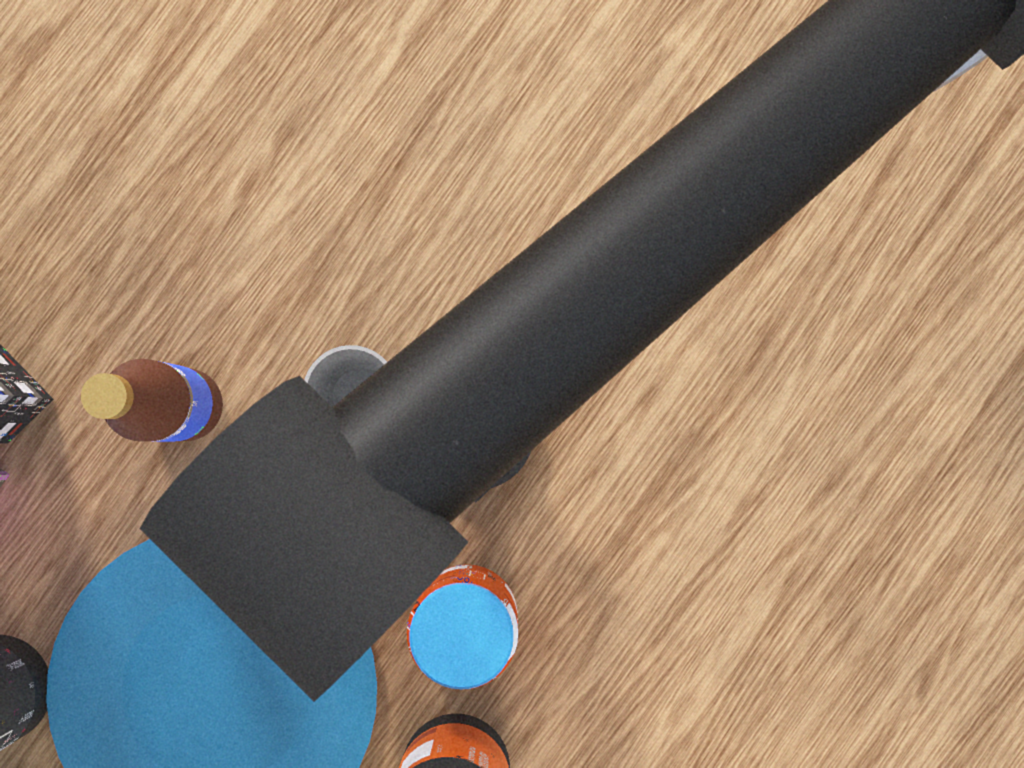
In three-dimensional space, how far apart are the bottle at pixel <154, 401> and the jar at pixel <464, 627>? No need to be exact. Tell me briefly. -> About 273 millimeters apart.
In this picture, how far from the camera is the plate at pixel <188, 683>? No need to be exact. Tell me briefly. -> 1129 millimeters, roughly.
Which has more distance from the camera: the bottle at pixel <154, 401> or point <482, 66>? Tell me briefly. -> The farther one is point <482, 66>.
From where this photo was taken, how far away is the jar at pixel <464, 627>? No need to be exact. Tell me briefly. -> Close to 1004 millimeters.
